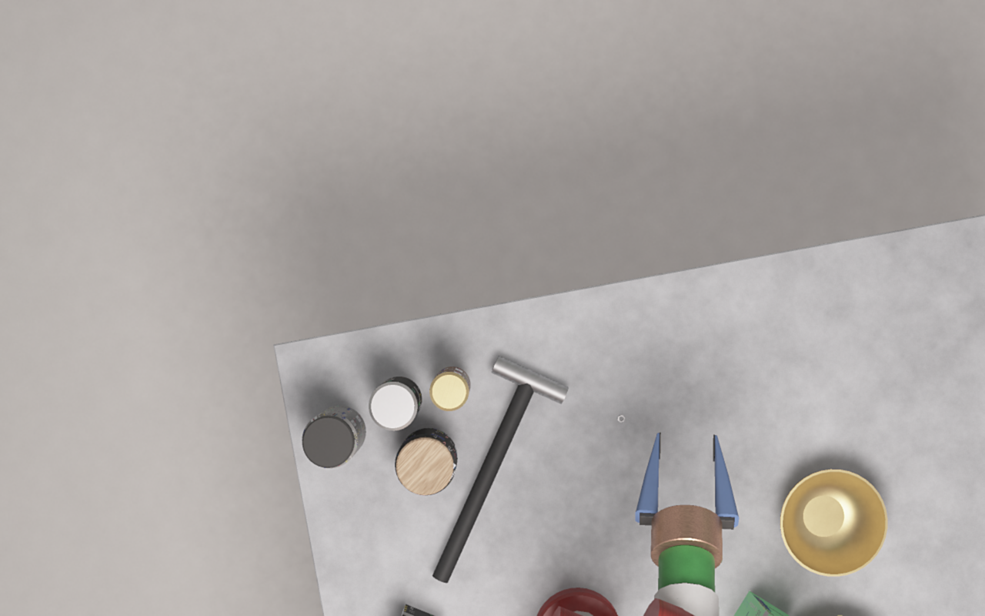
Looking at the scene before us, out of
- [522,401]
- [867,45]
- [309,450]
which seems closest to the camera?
[309,450]

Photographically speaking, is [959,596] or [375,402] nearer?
[375,402]

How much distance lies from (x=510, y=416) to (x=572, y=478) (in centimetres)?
13.1

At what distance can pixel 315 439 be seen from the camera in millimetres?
1678

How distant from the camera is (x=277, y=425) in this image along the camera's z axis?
8.975 ft

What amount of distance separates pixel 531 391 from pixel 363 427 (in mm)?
244

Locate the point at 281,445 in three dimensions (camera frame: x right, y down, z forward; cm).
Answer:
(-45.9, 29.8, 273.6)

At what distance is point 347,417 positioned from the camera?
5.606ft

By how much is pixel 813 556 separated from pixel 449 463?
0.543m

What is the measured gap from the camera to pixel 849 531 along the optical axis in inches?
71.34

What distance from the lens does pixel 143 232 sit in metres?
2.732

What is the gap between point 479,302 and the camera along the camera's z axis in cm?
273.3

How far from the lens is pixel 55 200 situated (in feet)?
8.960

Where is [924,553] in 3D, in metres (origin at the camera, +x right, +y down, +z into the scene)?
(0.624, 0.354, 1.820)

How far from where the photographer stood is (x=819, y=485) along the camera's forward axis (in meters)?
1.808

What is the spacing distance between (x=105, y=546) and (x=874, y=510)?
5.564 feet

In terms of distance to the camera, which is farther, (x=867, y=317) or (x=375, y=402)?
(x=867, y=317)

